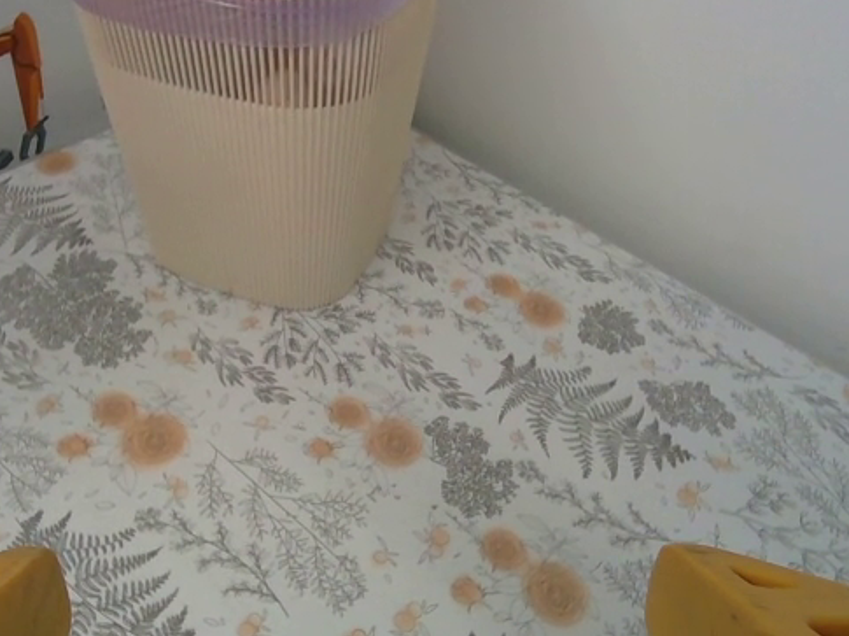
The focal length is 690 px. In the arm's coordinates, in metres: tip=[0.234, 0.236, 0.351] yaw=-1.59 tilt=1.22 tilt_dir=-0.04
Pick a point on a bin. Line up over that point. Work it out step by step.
Bin: at (259, 60)
Going straight down, the gripper lands: below the picture
Error right in the picture ≈ -0.052 m
Error up in the picture ≈ 0.359 m
Picture right, in the arm's axes = (cos(yaw), sin(yaw)) = (cos(-1.59), sin(-1.59)) = (-0.019, -1.000)
Picture up, in the arm's axes = (-sin(yaw), cos(yaw)) = (1.000, -0.019)
Move = error right * picture right + error up * picture up = -0.052 * (-0.019, -1.000) + 0.359 * (1.000, -0.019) = (0.360, 0.045) m
New position = tip + move = (0.234, 0.236) + (0.360, 0.045) = (0.594, 0.281) m
Distance to move = sqrt(0.360^2 + 0.045^2) = 0.363 m
Lined up already (within 0.02 m)? 0.363 >= 0.02, so no
